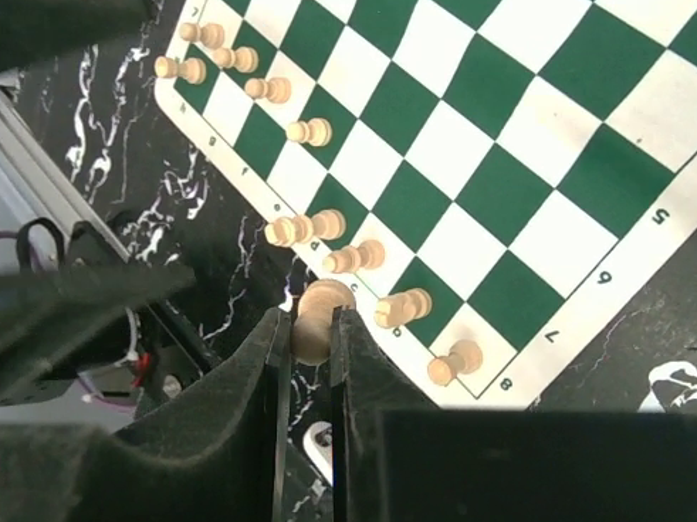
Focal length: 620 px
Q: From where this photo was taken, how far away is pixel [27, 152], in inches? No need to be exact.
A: 23 inches
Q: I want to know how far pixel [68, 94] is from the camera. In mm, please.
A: 523 millimeters
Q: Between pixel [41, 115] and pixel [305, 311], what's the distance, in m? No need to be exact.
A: 0.50 meters
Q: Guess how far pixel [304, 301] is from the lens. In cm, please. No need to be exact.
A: 16 centimeters
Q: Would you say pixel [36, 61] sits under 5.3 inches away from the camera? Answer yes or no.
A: no
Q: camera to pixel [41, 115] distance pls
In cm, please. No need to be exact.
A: 56 centimeters
